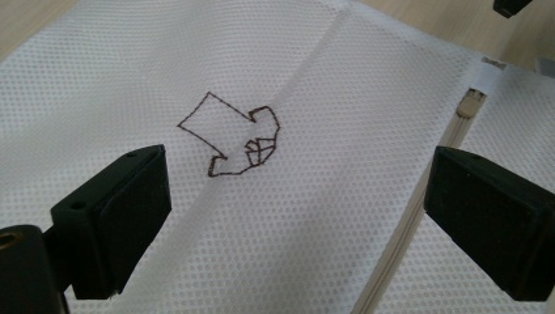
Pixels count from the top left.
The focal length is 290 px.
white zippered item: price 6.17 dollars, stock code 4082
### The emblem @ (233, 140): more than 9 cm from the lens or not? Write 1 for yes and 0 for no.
1

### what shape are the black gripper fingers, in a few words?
chunky and blocky

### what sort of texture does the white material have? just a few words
a fine mesh-like grid

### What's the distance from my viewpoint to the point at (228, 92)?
I'd say 20.7 cm.

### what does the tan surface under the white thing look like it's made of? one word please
wood

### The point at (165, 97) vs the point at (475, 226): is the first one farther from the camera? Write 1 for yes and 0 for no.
1

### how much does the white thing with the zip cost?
it costs 6.17 dollars.

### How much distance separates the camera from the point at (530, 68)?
Its depth is about 21.1 cm.

